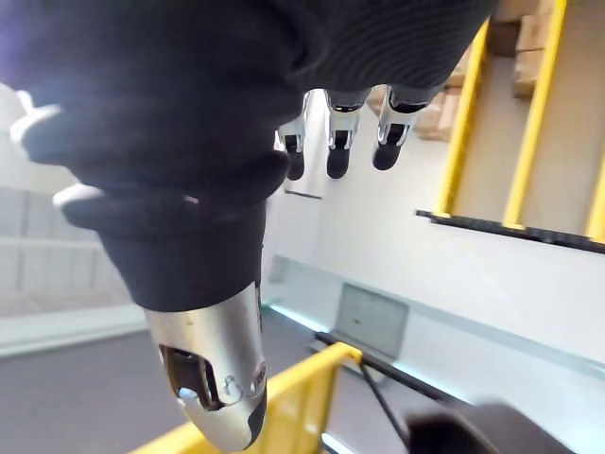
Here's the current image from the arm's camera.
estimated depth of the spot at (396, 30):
6.1 centimetres
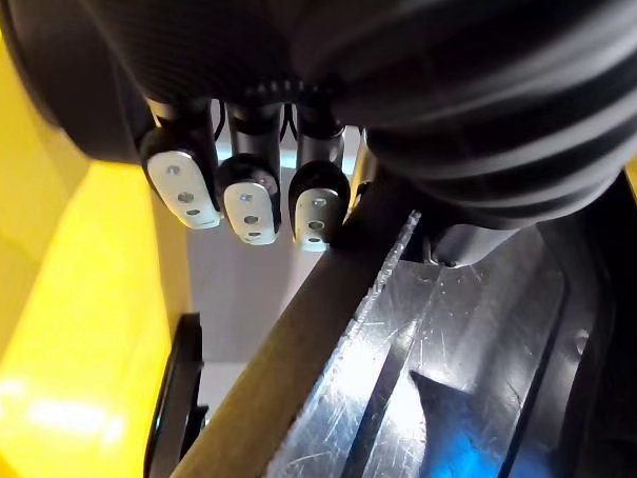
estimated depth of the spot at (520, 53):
4.2 centimetres
